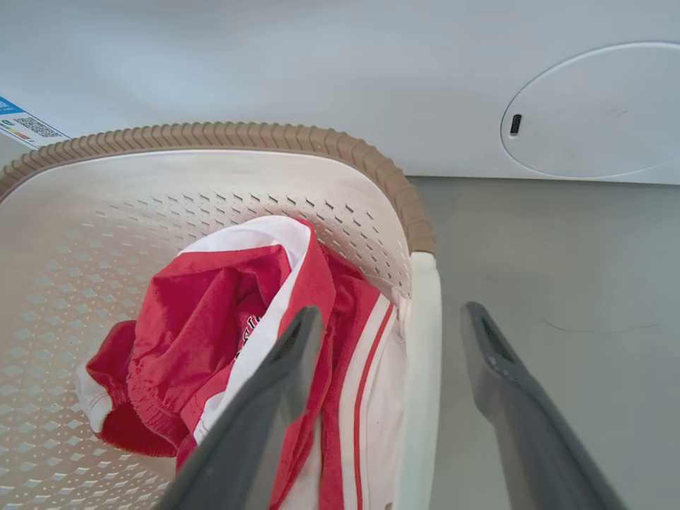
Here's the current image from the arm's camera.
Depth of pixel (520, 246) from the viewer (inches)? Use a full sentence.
Pixel (520, 246) sits 9.6 inches from the camera.

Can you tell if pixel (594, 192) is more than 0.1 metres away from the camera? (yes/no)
Yes

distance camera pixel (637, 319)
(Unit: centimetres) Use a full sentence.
Pixel (637, 319) has a depth from the camera of 20.0 centimetres.

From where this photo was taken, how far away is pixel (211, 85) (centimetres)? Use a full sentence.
In this image, the depth of pixel (211, 85) is roughly 22.5 centimetres.

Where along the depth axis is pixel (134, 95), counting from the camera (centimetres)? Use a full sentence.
From the lens, pixel (134, 95) is about 24.5 centimetres away.

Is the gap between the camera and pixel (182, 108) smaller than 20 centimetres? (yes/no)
No

